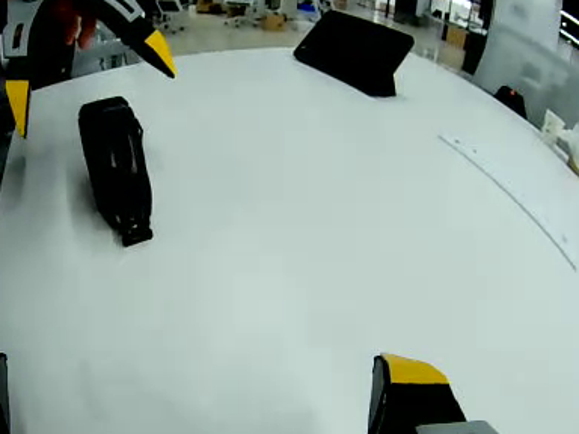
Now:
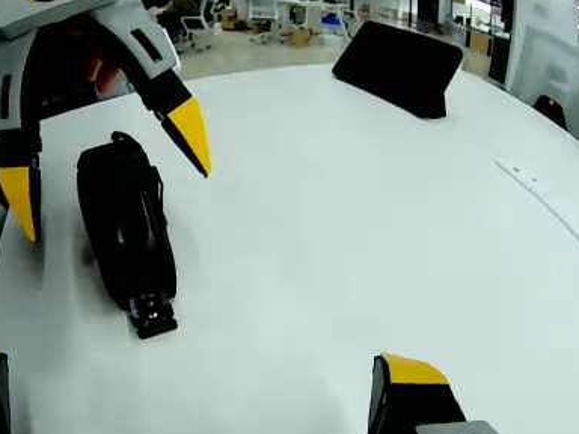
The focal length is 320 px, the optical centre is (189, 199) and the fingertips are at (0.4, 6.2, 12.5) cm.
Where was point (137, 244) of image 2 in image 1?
[124, 169]
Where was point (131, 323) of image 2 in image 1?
[117, 232]
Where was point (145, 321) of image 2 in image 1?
[128, 230]
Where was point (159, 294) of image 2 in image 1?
[138, 210]
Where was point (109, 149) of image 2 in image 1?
[103, 103]
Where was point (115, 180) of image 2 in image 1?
[110, 118]
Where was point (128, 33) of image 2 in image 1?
out of view
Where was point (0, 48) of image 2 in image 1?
[18, 5]
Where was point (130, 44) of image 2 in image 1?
[112, 3]
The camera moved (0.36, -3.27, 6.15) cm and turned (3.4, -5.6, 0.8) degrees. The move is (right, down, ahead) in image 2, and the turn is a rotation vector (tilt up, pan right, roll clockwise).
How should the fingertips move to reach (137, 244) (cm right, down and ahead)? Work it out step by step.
Match in image 1: (124, 169)
Lens distortion: small
With the camera's turn undone = (124, 169) rotated by (-3.4, 5.6, -0.8) degrees = (156, 189)
Shift in y = 189 - 244 = -55 px
Pixels from centre = 189 - 199 = -10 px
Depth = (focal length * move down - pixels from centre * move ahead) / shift = (320 * (-3.27) - (-10) * 6.15) / (-55) = (-1046.4 - (-61.5)) / (-55) = -984.9 / (-55) = 17.9 cm
Right of the camera = (x - centre x) * depth / focal length = (137 - 189) * 17.9 / 320 = -2.9 cm
Down from the camera = (y - centre y) * depth / focal length = (244 - 199) * 17.9 / 320 = 2.5 cm
From the fingertips = (right, down, depth) - fingertips = (-2.9, 2.5, 17.9) - (0.4, 6.2, 12.5) = (-3.3, -3.7, 5.4) cm
If I closed now, would that point be between the fingertips? no
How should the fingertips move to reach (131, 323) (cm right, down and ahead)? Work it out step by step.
Match in image 1: (117, 232)
Lens distortion: too large to triangulate
Depth ~ 18.3 cm
Right of the camera ~ -3.5 cm
Down from the camera ~ 7.6 cm
From the fingertips = (right, down, depth) - fingertips = (-3.5, 7.6, 18.3) - (0.4, 6.2, 12.5) = (-3.9, 1.4, 5.8) cm
If I closed now, would that point be between the fingertips? no
